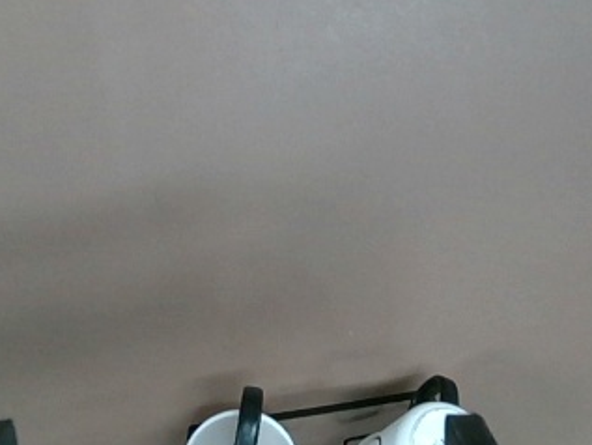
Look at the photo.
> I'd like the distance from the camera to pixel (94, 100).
Depth: 60.9 centimeters.
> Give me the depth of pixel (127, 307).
Looks like 64.8 centimeters.
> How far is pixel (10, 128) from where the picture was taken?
Approximately 61.1 centimeters.
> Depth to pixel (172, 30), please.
It's 60.1 centimeters away.
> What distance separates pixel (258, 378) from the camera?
I'd estimate 66.7 centimeters.
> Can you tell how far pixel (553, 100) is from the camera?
The camera is 62.8 centimeters from pixel (553, 100).
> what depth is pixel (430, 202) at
Its depth is about 64.1 centimeters.
